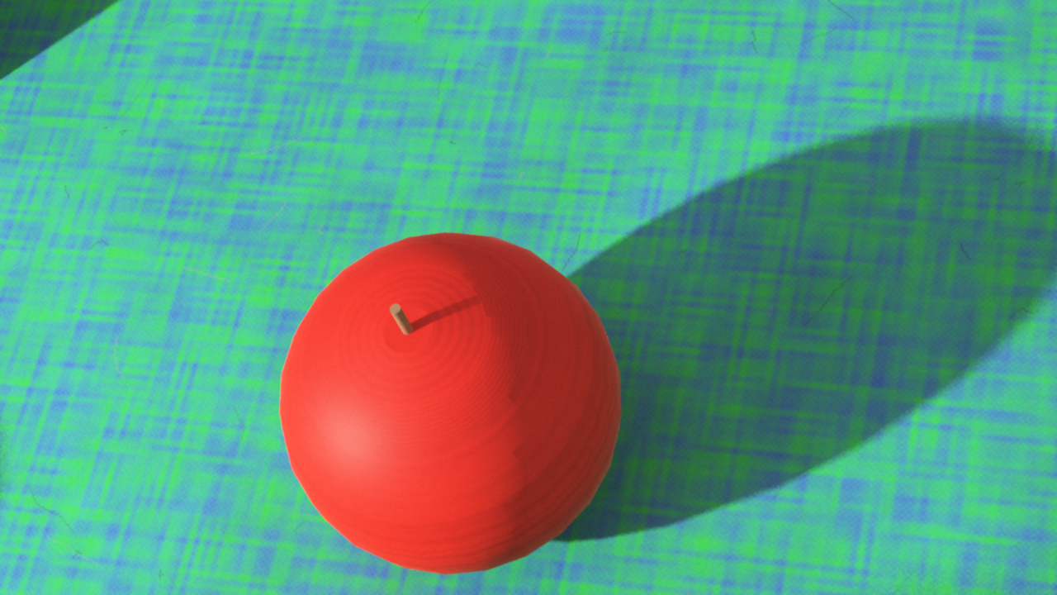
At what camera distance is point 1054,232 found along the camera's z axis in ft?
1.90

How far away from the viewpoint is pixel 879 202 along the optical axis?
595mm

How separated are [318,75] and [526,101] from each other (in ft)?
0.21

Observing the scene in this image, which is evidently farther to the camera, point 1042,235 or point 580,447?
point 1042,235

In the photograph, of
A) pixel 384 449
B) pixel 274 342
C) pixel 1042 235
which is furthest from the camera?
pixel 274 342

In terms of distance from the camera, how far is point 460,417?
51.3cm

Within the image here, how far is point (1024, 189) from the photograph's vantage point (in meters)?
0.59

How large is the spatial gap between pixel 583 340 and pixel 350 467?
0.06 metres

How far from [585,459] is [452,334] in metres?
0.04

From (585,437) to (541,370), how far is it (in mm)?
20

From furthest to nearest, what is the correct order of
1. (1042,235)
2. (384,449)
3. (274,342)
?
(274,342)
(1042,235)
(384,449)

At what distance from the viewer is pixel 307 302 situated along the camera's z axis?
0.62 m

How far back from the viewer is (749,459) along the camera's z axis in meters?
0.57

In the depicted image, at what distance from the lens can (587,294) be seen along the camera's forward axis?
0.60 metres

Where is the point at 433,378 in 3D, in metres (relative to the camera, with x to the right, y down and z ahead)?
(-0.021, 0.018, 0.515)

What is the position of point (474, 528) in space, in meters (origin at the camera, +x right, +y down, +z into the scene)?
(-0.012, 0.052, 0.524)

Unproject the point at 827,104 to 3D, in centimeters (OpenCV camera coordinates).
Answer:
(7.9, -5.1, 61.3)

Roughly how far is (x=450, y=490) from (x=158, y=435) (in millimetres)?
125

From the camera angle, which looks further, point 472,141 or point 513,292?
point 472,141

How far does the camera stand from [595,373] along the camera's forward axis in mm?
531

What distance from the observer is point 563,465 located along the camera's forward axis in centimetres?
52.5

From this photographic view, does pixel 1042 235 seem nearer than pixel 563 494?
No

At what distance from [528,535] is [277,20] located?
206 millimetres
